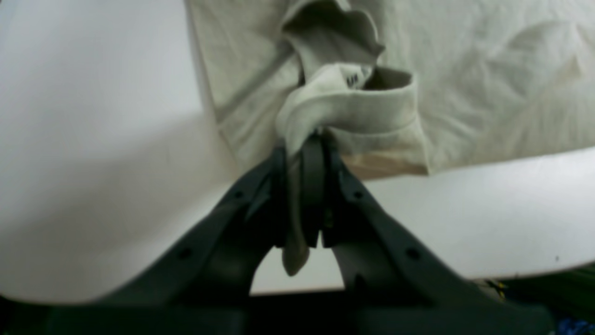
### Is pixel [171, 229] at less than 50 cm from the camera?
yep

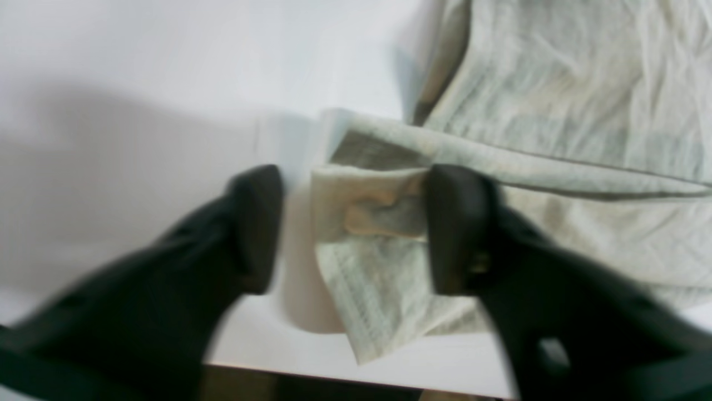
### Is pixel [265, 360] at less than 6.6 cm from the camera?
nope

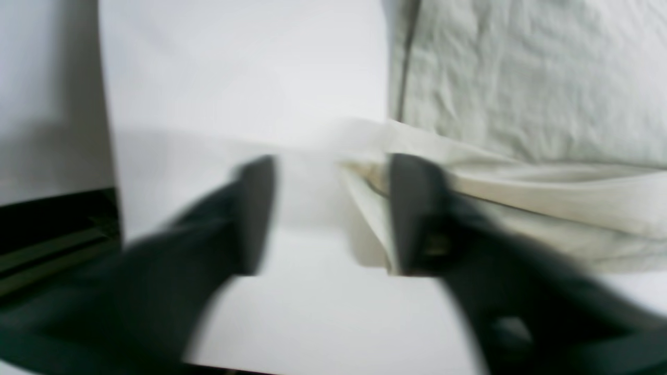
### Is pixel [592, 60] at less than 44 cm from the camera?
yep

